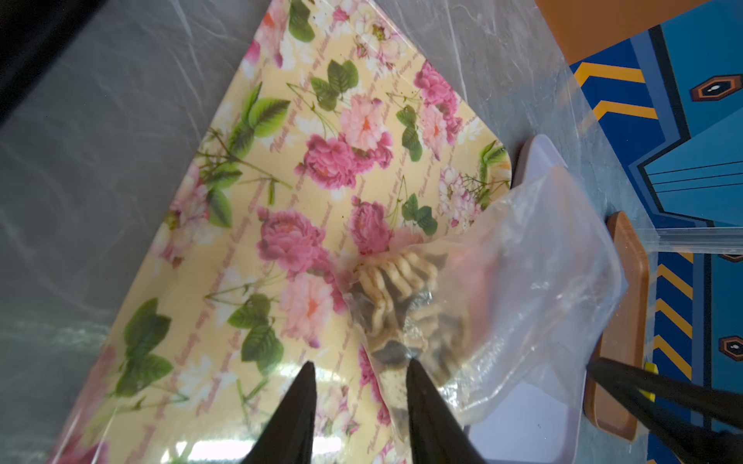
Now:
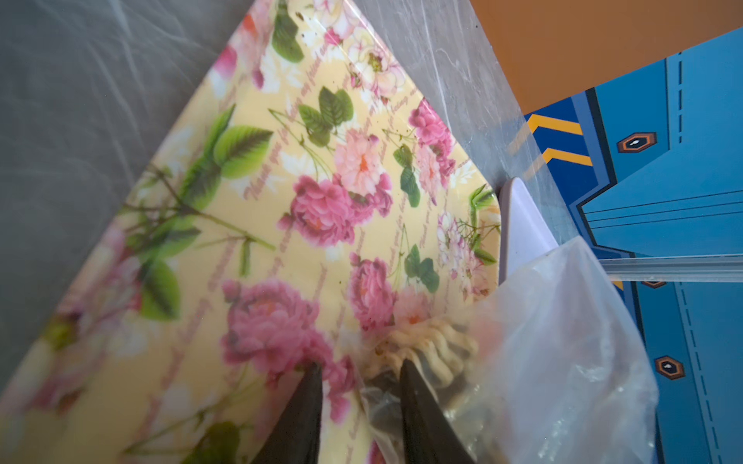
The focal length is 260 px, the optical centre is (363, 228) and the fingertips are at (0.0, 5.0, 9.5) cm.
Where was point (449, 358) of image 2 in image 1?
[411, 277]
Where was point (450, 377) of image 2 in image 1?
[409, 291]
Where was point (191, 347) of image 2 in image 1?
[239, 245]
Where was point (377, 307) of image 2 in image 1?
[374, 239]
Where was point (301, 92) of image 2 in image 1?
[312, 67]
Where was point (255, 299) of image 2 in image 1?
[278, 221]
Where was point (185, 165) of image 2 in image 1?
[230, 128]
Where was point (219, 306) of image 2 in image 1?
[255, 222]
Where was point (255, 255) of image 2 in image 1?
[278, 191]
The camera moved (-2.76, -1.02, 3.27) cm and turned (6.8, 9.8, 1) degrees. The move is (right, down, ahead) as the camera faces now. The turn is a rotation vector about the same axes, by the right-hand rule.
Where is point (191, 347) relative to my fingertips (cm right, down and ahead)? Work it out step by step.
Match in image 1: (239, 245)
Lens distortion: small, but non-square pixels can throw off triangulation
Depth ~ 7.7 cm
Right of the camera ~ -5.1 cm
Down from the camera ~ 3.3 cm
Offset = (right, down, depth) - fingertips = (-5.1, 3.3, 7.7) - (0.0, 5.0, 9.5) = (-5.1, -1.7, -1.8) cm
Between the fingers? no
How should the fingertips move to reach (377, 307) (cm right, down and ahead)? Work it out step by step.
Match in image 1: (374, 239)
Lens distortion: small
Corrected for the turn = (374, 239) rotated by (-6.8, -9.8, -1) degrees = (330, 271)
Parallax in x = 330 - 377 = -47 px
Pixels from centre = 330 - 363 = -33 px
Depth = (focal length * move right - pixels from centre * move ahead) / parallax = (260 * (-2.76) - (-33) * 3.27) / (-47) = (-717.6 - (-107.91)) / (-47) = -609.69 / (-47) = 13.0 cm
Right of the camera ~ 0.7 cm
Down from the camera ~ 3.7 cm
Offset = (right, down, depth) - fingertips = (0.7, 3.7, 13.0) - (0.0, 5.0, 9.5) = (0.7, -1.3, 3.5) cm
Between the fingers? no
